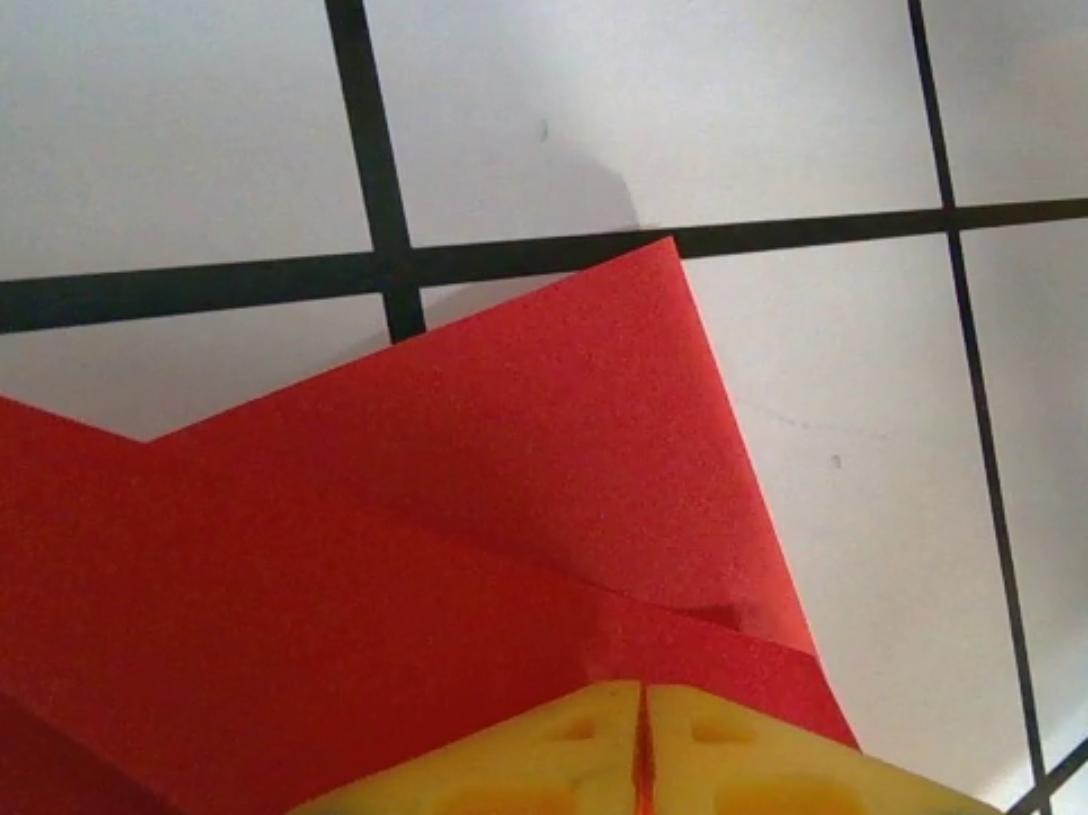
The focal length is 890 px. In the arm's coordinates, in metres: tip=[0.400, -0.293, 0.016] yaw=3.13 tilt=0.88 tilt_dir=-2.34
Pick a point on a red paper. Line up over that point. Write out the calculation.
Red paper: pixel (553, 431)
Going straight down, the gripper lands at: (605, 718)
Gap right in the picture ≈ -0.009 m
Gap up in the picture ≈ 0.031 m
Picture right, in the arm's axes = (cos(yaw), sin(yaw)) = (cos(3.13), sin(3.13)) = (-1.000, 0.012)
Picture up, in the arm's axes = (-sin(yaw), cos(yaw)) = (-0.012, -1.000)
Move = gap right × picture right + gap up × picture up = -0.009 × (-1.000, 0.012) + 0.031 × (-0.012, -1.000) = (0.009, -0.031) m
Target = tip + move = (0.400, -0.293) + (0.009, -0.031) = (0.409, -0.324) m
Distance to move = √(0.009² + (-0.031)²) = 0.032 m
Lined up to begin with (within 0.02 m)? 0.032 ≥ 0.02, so no
